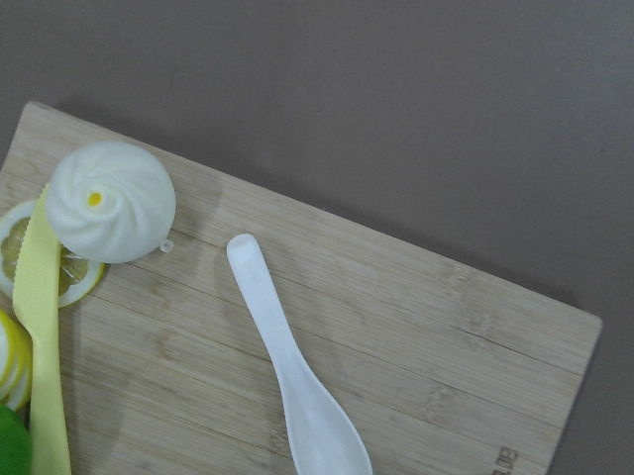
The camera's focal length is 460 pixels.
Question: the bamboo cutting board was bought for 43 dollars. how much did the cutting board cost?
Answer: it cost 43 dollars.

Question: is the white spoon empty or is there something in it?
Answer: the part of the spoon that's in view looks empty.

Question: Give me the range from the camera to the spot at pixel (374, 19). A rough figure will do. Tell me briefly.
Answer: It's 10 inches away.

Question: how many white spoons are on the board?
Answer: just one

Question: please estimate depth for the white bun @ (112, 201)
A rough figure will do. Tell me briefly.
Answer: Somewhere near 8 inches.

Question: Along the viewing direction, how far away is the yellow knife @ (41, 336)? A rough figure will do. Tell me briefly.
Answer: Its depth is about 9 inches.

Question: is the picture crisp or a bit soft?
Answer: it's a bit soft and grainy, with fairly dull lighting.

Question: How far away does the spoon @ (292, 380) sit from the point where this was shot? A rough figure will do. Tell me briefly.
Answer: Approximately 9 inches.

